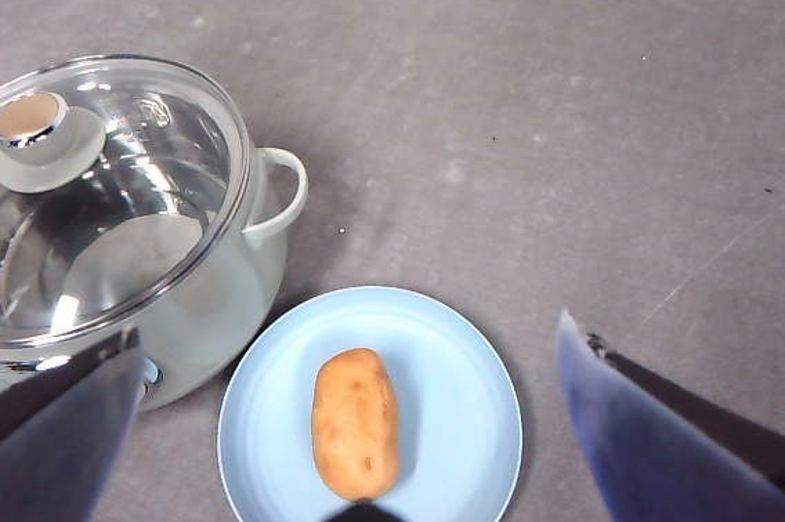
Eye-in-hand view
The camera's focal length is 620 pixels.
1. To tow the potato farther from the lid, which way should the robot drag it, left or right?
right
2. If the picture loses rows of pixels from its top, does the potato outlast the lid?
yes
3. If the potato were turned to face the lid, would it be facing to the right or left in the photo?
left
4. Starting a slow upward pan at the bottom of the picture, which would a viewer see before the other: the lid or the potato?
the potato
